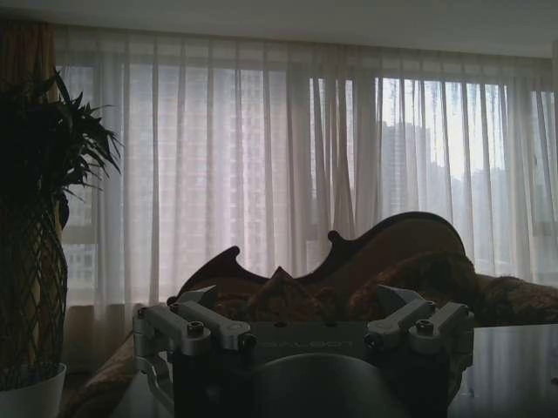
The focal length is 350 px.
Input: what is distance of the point at (18, 297) to the camera
Give it in feet. Roughly is fine.
Output: around 5 feet
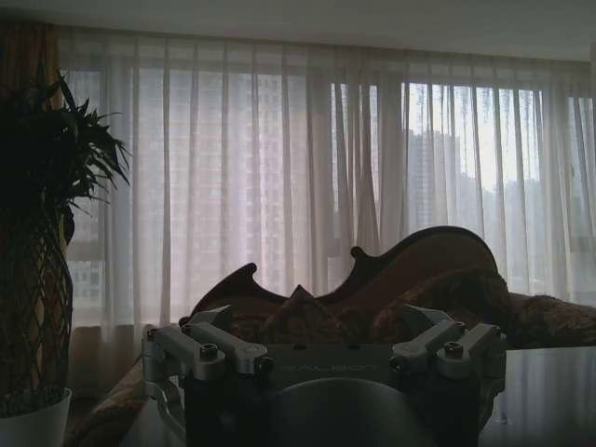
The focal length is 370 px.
Input: what is distance of the point at (405, 250) to the camera
Give it in feet. Roughly is fine.
Output: around 6 feet
